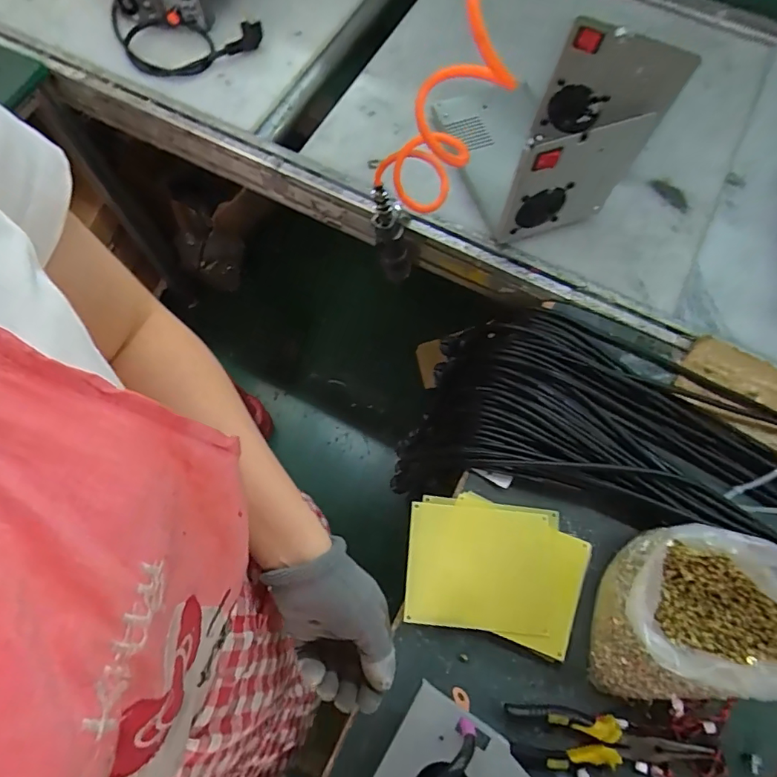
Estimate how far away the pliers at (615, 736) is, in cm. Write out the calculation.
Opposite edges: (512, 744), (716, 752)
Real span across the view ≈ 20.2 cm
Apparent span = √((716 - 512)² + (752 - 744)²) = 204 px
Focal length ≈ 490 px
Depth = focal length × real span / apparent span = 490 × 20.2 / 204 = 48.5 cm
